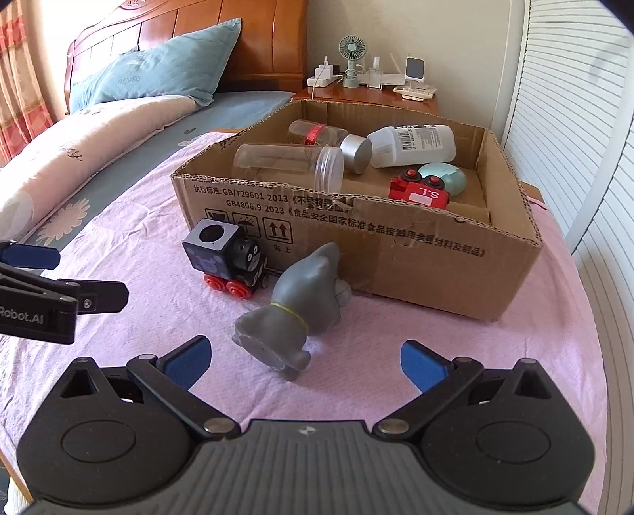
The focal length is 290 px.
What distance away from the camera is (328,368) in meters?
0.170

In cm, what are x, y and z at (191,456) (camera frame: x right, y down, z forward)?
(-2.2, 3.6, 4.6)

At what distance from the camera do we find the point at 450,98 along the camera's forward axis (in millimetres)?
955

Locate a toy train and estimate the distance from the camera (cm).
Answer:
(227, 260), 18.2 cm

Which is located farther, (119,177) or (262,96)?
(262,96)

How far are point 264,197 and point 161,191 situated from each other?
0.228 metres

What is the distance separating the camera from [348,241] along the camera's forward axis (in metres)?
0.174

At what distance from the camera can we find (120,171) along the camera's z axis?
0.569 m

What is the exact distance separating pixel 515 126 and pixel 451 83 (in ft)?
1.017

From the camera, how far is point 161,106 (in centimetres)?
70.2

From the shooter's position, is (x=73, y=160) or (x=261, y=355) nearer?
(x=261, y=355)

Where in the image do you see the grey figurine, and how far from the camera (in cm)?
[295,314], 15.5 cm

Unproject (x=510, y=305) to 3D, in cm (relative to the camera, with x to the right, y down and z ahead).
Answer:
(16.1, 2.6, 19.1)

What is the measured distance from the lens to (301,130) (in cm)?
29.5

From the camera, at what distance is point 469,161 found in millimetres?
317

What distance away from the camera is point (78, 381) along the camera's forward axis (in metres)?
0.066

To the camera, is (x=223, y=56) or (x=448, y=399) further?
(x=223, y=56)

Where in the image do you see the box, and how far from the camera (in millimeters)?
[416,254], 162 millimeters

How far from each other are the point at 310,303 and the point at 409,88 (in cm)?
100.7

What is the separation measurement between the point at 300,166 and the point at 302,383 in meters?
0.164
